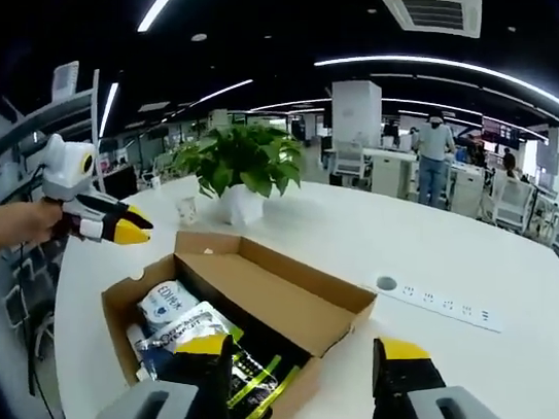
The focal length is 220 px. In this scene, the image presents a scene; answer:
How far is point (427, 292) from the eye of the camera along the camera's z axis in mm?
310

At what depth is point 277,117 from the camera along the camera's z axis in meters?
5.56

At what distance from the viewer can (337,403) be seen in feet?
0.53

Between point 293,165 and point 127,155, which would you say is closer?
point 293,165

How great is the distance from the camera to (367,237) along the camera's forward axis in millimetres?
532

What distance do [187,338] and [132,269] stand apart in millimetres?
374

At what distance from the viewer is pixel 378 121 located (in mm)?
4619

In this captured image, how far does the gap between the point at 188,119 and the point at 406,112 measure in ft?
20.78

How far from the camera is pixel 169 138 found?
5647 mm

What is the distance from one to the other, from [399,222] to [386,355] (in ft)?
2.05

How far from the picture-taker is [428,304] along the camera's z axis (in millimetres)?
283

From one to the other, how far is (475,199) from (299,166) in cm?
278.2

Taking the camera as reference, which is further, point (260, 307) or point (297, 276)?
point (297, 276)

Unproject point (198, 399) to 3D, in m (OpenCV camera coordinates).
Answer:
(-0.030, 0.061, 0.048)

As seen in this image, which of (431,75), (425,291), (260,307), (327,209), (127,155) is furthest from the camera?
(127,155)

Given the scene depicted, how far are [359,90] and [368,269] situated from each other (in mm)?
5225

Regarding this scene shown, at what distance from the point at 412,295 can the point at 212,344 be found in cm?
36.0

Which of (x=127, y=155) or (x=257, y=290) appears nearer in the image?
(x=257, y=290)

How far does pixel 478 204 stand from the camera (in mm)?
1935

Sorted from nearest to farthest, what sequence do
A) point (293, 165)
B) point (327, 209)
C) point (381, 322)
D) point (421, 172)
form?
point (381, 322)
point (293, 165)
point (327, 209)
point (421, 172)

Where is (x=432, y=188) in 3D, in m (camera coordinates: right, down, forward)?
(1.827, -0.307, 2.151)

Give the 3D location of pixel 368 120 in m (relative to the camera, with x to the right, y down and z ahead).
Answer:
(1.968, -2.107, 4.445)

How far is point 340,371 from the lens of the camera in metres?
0.20
